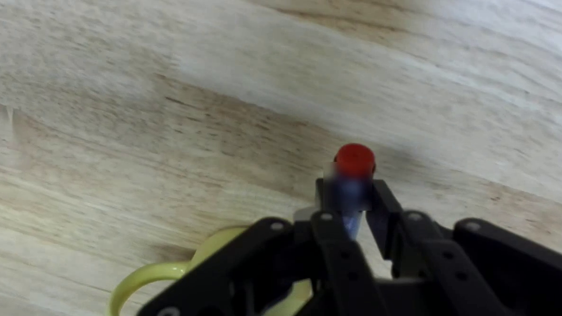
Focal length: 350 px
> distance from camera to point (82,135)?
Roughly 23.1 cm from the viewpoint.
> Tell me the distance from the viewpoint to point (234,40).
Close to 18.7 cm.
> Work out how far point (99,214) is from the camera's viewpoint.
Estimated at 26.2 cm.
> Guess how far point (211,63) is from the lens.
Looks like 19.5 cm.
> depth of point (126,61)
Point (126,61) sits about 20.2 cm away.
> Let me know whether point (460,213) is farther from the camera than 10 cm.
yes
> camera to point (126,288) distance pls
21.9 cm or so.
